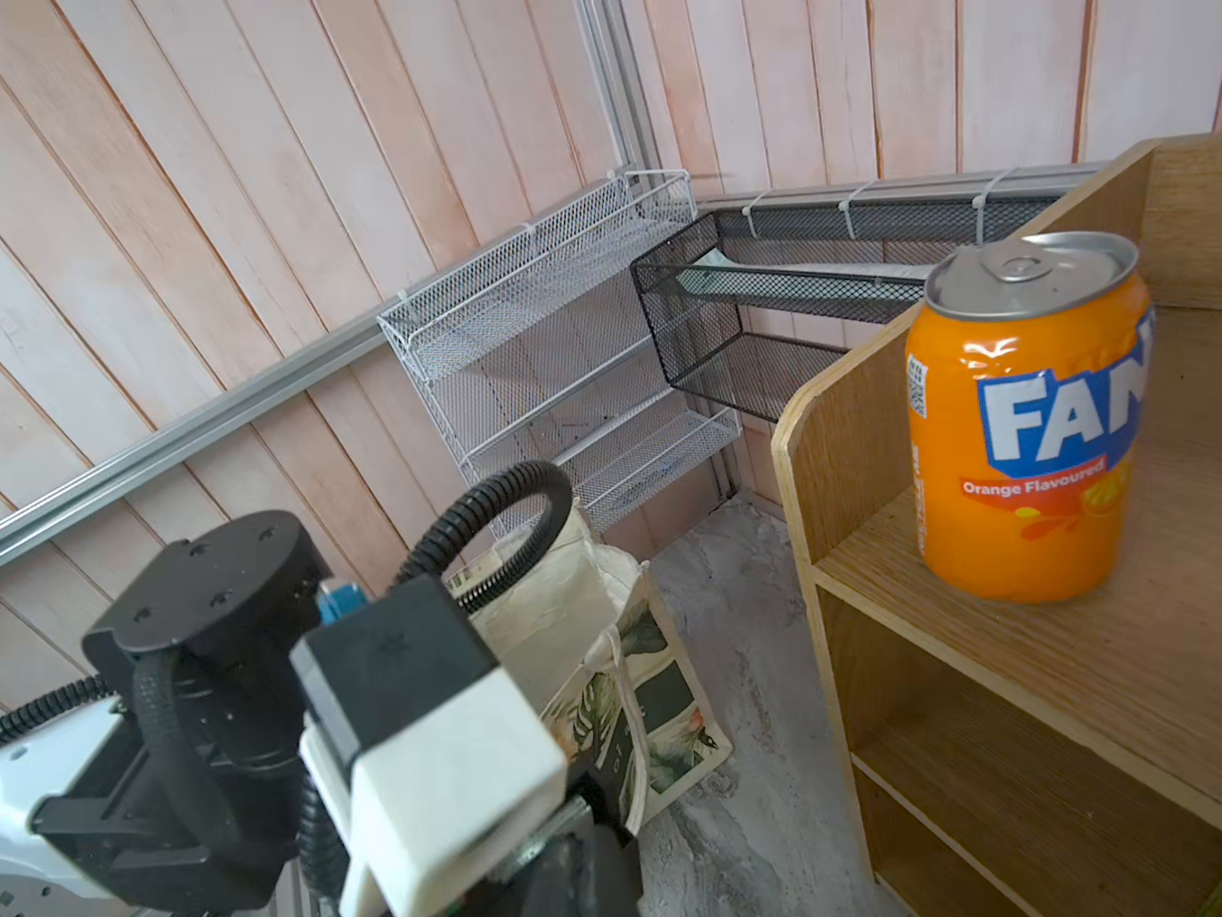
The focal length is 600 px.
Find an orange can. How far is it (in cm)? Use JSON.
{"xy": [1031, 336], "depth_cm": 17.2}
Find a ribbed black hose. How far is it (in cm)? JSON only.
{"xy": [63, 696], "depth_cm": 24.8}
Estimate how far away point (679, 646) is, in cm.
51.4
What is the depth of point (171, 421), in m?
0.601
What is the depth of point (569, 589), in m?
0.571
